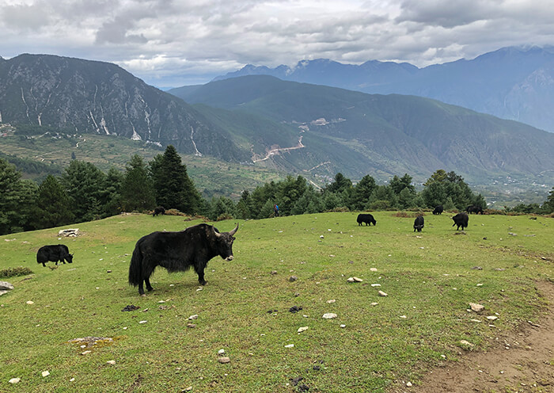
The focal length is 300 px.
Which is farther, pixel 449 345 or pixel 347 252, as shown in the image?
pixel 347 252

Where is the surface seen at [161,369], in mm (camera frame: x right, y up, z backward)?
(-2237, -3359, -5773)

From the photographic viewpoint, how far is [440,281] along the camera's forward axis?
991 centimetres

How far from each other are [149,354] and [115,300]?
15.8 ft

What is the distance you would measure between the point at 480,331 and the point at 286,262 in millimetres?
8517

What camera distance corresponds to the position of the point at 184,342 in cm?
680

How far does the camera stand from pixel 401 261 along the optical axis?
13.8m

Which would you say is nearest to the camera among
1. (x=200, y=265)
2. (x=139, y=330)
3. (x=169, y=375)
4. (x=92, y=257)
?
(x=169, y=375)

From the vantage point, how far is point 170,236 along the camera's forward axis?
11.4 metres

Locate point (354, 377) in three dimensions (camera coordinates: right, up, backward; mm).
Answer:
(1382, -3206, -5270)

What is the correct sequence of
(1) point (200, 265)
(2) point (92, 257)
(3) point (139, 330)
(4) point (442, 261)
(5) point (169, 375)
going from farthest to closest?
(2) point (92, 257)
(4) point (442, 261)
(1) point (200, 265)
(3) point (139, 330)
(5) point (169, 375)

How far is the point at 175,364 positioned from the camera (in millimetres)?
5914

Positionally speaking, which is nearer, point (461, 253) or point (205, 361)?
point (205, 361)

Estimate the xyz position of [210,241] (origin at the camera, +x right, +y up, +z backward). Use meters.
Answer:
(-2.66, -1.78, -11.82)

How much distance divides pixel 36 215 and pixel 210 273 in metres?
45.5

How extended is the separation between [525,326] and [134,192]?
50176 millimetres

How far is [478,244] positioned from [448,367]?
15.6 meters

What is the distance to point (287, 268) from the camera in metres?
13.0

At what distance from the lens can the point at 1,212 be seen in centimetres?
4284

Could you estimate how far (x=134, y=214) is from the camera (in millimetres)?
41062

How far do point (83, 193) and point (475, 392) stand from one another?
6396cm

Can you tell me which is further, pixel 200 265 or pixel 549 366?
pixel 200 265

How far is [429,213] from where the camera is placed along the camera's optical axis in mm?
36438
